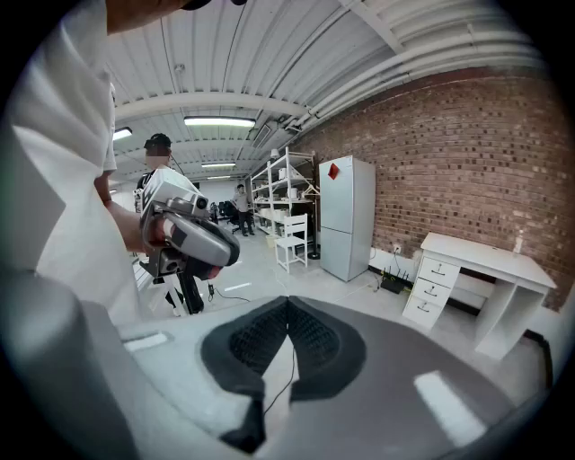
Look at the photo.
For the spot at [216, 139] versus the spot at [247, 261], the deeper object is the spot at [216, 139].
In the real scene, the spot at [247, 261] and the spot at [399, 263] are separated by two hundred forty-six centimetres, point to point.
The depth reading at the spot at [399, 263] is one hundred forty-four centimetres.
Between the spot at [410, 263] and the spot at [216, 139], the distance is five hundred thirty-six centimetres.
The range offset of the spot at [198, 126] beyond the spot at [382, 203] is ninety-five centimetres.
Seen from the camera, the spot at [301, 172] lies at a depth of three hundred sixteen centimetres.
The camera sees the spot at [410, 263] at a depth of one hundred thirty-one centimetres.
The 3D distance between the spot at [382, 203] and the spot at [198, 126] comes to four hundred twenty-six centimetres.
